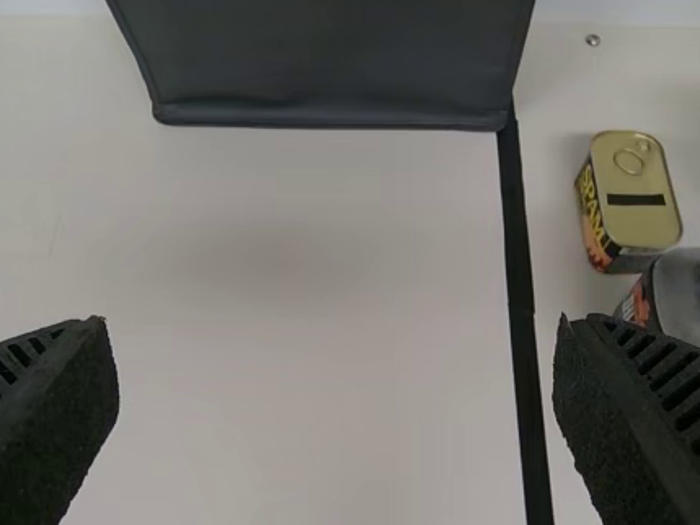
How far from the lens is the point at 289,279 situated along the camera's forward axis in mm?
489

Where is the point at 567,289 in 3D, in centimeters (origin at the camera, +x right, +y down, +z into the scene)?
(16.5, 2.1, 48.0)

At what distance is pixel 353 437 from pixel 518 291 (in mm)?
166

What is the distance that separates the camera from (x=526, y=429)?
43.1 cm

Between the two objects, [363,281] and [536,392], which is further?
[363,281]

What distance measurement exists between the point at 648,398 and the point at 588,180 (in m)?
0.436

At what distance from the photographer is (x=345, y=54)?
0.493m

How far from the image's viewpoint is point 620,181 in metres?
0.470

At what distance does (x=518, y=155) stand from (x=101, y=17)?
41.0 centimetres

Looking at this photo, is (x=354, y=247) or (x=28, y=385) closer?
(x=28, y=385)

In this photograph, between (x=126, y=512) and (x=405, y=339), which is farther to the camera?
(x=405, y=339)

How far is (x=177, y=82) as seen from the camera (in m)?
0.527

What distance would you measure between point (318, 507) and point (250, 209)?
0.237 meters

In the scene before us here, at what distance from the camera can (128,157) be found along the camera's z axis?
0.546 metres

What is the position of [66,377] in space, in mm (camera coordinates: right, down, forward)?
(-42, 17, 95)

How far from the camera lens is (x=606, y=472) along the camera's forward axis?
8.8 cm

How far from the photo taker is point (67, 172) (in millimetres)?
540
